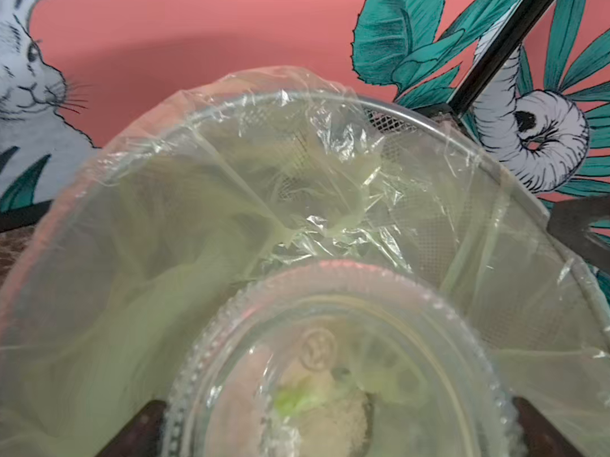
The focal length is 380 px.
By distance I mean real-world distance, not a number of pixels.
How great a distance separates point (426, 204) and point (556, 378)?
11.2 cm

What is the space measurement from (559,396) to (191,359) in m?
0.19

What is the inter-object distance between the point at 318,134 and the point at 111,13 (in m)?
0.23

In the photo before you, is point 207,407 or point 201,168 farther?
point 201,168

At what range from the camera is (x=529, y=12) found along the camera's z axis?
568mm

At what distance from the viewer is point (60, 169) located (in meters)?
0.42

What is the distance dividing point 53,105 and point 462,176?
367 millimetres

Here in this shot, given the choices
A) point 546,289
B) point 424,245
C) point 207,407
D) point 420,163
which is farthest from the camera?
point 424,245

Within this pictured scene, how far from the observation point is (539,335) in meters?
0.20

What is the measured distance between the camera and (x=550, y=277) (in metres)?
0.20

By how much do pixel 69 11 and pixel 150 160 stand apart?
0.743 feet

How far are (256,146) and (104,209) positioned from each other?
81 millimetres

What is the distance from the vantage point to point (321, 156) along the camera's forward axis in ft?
0.75

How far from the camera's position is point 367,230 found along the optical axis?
273mm

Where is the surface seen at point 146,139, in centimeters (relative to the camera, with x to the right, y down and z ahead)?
(-6.7, -3.6, 16.7)

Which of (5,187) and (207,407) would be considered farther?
(5,187)

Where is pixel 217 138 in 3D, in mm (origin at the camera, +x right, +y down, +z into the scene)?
(-43, -43, 193)

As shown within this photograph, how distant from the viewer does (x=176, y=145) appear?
179 mm

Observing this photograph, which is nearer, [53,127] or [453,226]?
[453,226]

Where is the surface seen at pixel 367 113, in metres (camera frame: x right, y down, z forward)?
(0.037, -0.063, 0.215)

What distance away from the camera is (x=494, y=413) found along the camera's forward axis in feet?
0.25

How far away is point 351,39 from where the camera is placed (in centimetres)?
47.5

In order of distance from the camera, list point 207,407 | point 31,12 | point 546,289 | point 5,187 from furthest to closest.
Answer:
point 5,187 → point 31,12 → point 546,289 → point 207,407
